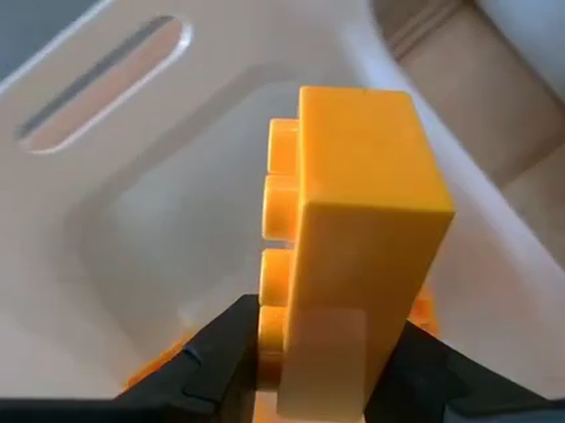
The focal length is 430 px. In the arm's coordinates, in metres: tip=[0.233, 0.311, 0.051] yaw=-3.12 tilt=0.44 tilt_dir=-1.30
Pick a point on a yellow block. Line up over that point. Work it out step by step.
Yellow block: at (353, 252)
Where the gripper would land: (309, 317)
Error right in the picture: about 0.008 m
Error up in the picture: about 0.014 m
Picture right, in the arm's axes = (cos(yaw), sin(yaw)) = (cos(-3.12), sin(-3.12)) = (-1.000, -0.022)
Picture up, in the arm's axes = (-sin(yaw), cos(yaw)) = (0.022, -1.000)
Move = error right * picture right + error up * picture up = 0.008 * (-1.000, -0.022) + 0.014 * (0.022, -1.000) = (-0.008, -0.014) m
Target = tip + move = (0.233, 0.311) + (-0.008, -0.014) = (0.225, 0.297) m
Distance to move = sqrt((-0.008)^2 + (-0.014)^2) = 0.016 m
Lined up to begin with (within 0.02 m)? 0.016 < 0.02, so yes
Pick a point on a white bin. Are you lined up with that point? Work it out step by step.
White bin: at (13, 227)
Where the gripper would land: (309, 317)
Error right in the picture: about -0.099 m
Error up in the picture: about 0.027 m
Picture right, in the arm's axes = (cos(yaw), sin(yaw)) = (cos(-3.12), sin(-3.12)) = (-1.000, -0.022)
Picture up, in the arm's axes = (-sin(yaw), cos(yaw)) = (0.022, -1.000)
Move = error right * picture right + error up * picture up = -0.099 * (-1.000, -0.022) + 0.027 * (0.022, -1.000) = (0.100, -0.025) m
Target = tip + move = (0.233, 0.311) + (0.100, -0.025) = (0.333, 0.286) m
Distance to move = sqrt(0.100^2 + (-0.025)^2) = 0.103 m
Lined up (within 0.02 m)? 0.103 >= 0.02, so no
